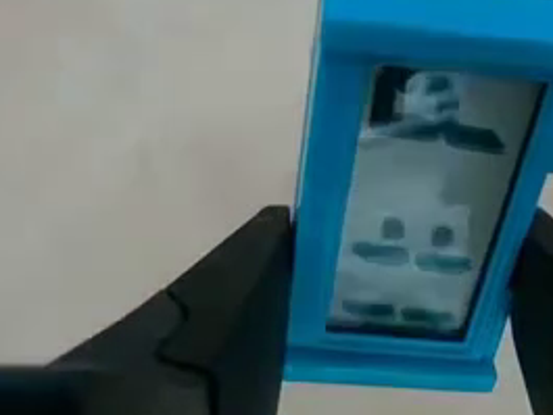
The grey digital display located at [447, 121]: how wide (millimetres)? 22 millimetres
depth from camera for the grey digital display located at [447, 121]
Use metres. 0.087 metres
